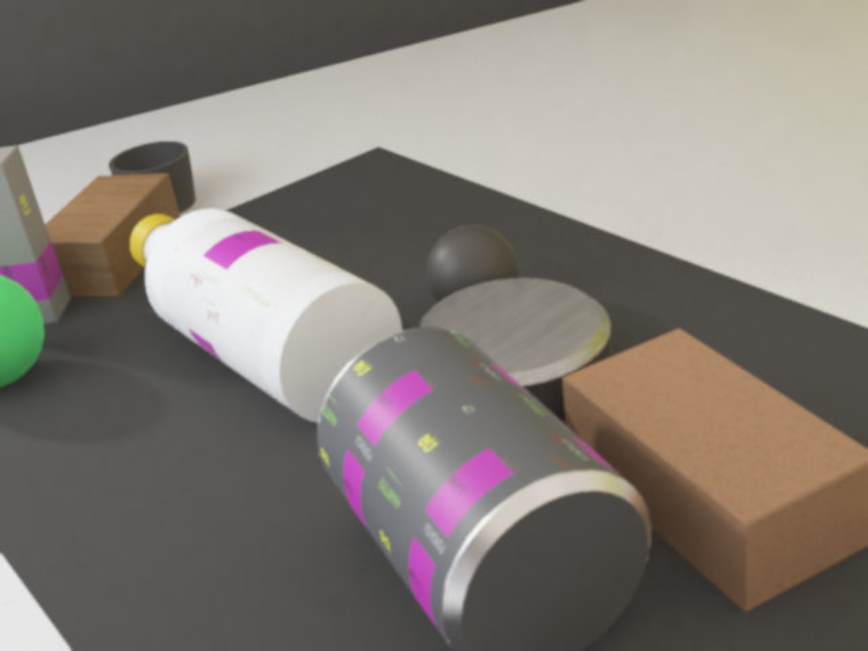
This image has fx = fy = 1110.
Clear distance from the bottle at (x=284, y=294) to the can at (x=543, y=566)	5 centimetres
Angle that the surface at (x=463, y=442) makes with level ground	16°
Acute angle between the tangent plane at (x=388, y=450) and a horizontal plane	46°
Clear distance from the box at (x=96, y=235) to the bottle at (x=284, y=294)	2 centimetres
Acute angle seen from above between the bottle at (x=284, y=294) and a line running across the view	50°
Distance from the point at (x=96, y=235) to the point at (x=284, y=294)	19 centimetres
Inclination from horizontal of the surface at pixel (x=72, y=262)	90°
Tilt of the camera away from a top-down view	59°
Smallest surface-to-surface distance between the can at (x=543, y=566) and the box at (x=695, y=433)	2 centimetres
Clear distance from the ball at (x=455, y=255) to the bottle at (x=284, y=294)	4 centimetres
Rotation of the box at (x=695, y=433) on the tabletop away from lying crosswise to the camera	62°
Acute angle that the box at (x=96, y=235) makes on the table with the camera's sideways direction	78°
